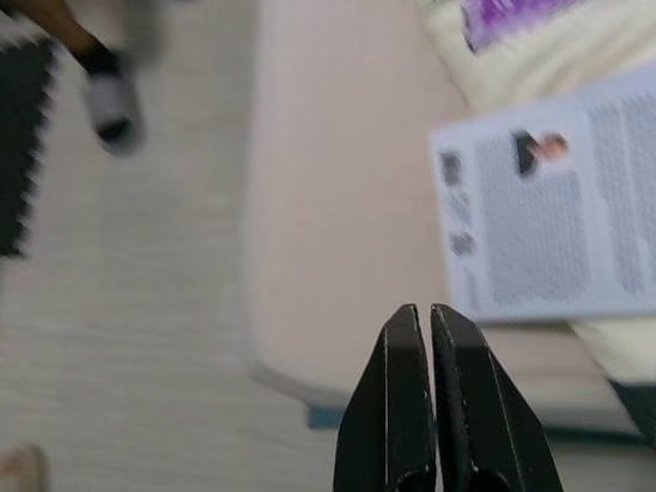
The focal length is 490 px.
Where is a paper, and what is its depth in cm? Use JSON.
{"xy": [611, 198], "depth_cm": 29.6}
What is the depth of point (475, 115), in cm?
39.7
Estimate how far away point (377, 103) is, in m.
0.432
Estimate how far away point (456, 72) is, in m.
0.408
